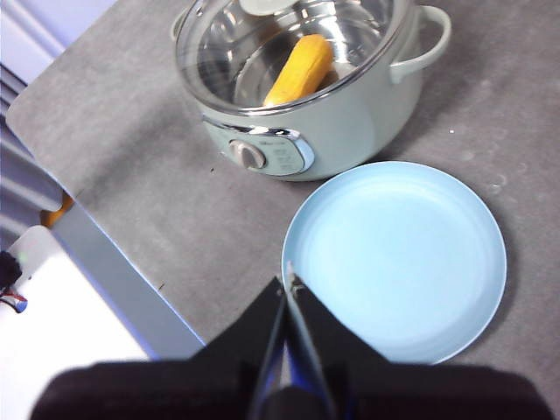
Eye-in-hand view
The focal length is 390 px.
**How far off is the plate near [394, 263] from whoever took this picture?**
roughly 37.8 cm

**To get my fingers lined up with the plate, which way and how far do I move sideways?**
right: 10.3 cm

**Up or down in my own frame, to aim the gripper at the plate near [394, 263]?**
down

